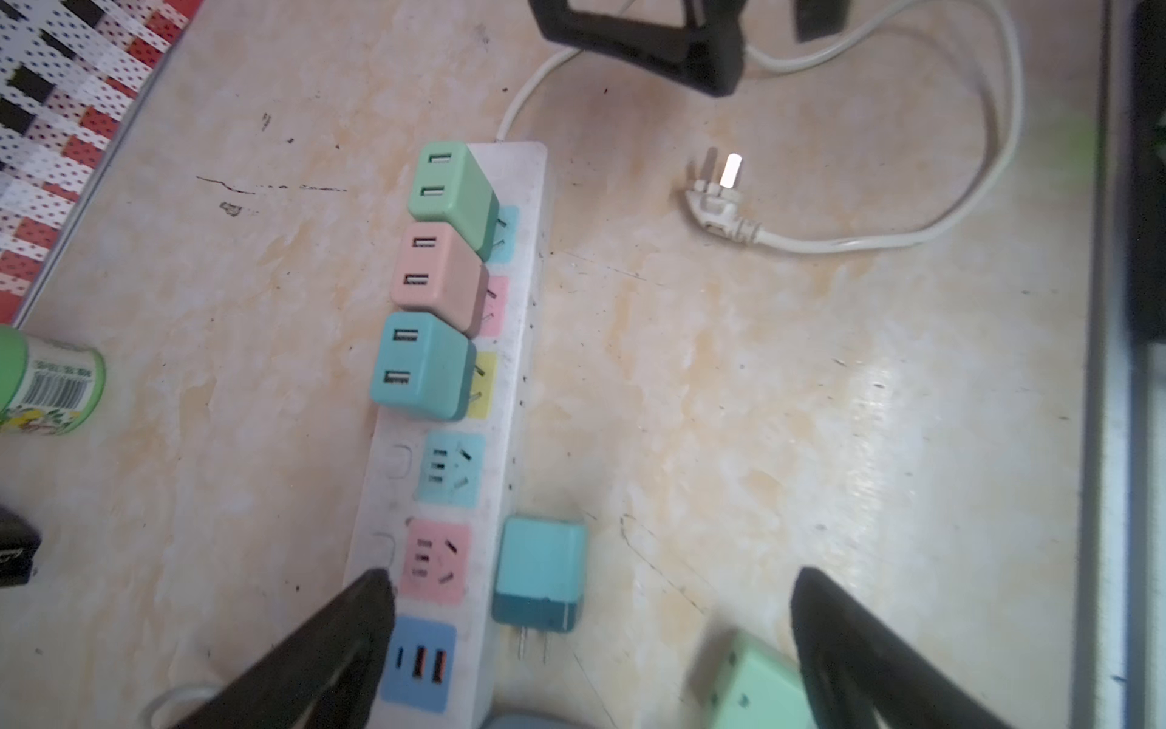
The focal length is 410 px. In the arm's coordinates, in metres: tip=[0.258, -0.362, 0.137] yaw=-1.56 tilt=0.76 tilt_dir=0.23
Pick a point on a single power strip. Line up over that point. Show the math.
Single power strip: pixel (530, 316)
Spot straight below the gripper: (637, 532)
Error right in the image ≈ -0.056 m
Error up in the image ≈ 0.110 m
Image right, in the arm's axes = (cos(yaw), sin(yaw)) = (cos(-1.56), sin(-1.56)) = (0.011, -1.000)
Image up, in the arm's axes = (-sin(yaw), cos(yaw)) = (1.000, 0.011)
Move = error right * image right + error up * image up = -0.056 * (0.011, -1.000) + 0.110 * (1.000, 0.011) = (0.109, 0.057) m
Target = tip + move = (0.258, -0.362) + (0.109, 0.057) = (0.367, -0.305) m
Length of the move = sqrt(0.109^2 + 0.057^2) = 0.123 m
Lined up before moving (within 0.02 m)? 0.123 >= 0.02, so no
